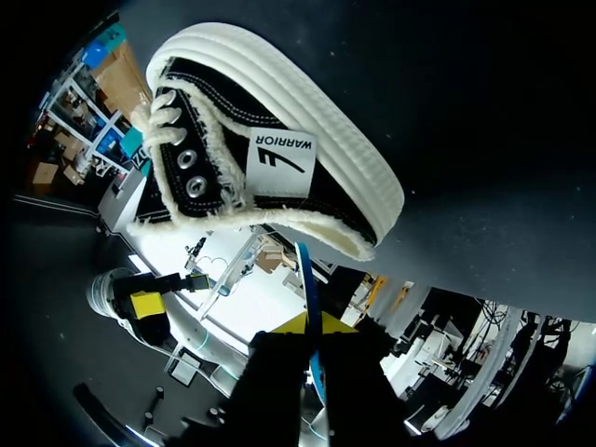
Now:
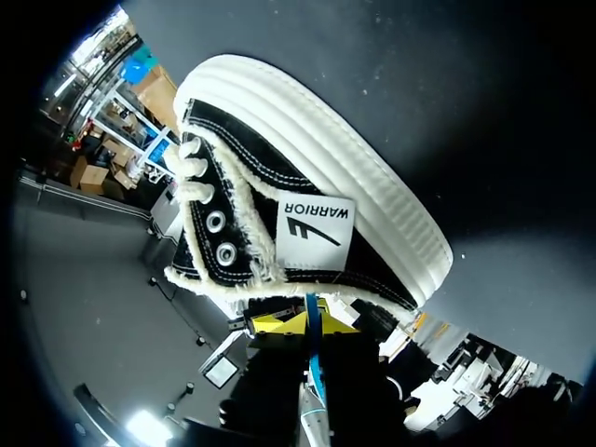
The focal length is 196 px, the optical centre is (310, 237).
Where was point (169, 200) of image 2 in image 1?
[116, 194]
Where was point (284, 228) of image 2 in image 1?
[254, 157]
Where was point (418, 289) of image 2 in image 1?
[376, 219]
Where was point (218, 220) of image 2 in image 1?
[189, 157]
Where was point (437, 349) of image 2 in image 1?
[393, 323]
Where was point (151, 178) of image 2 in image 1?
[98, 171]
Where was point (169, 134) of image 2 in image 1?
[117, 122]
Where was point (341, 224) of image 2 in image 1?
[305, 154]
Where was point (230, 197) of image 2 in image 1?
[203, 136]
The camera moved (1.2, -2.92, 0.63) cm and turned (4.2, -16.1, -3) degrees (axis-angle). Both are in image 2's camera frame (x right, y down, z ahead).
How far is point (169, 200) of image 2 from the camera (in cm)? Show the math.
In image 1: (116, 194)
Lens distortion: too large to triangulate
Depth by eye ≈ 310.3 cm
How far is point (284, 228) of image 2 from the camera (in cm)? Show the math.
In image 1: (254, 157)
Lens distortion: too large to triangulate
Depth by eye ≈ 8.8 cm
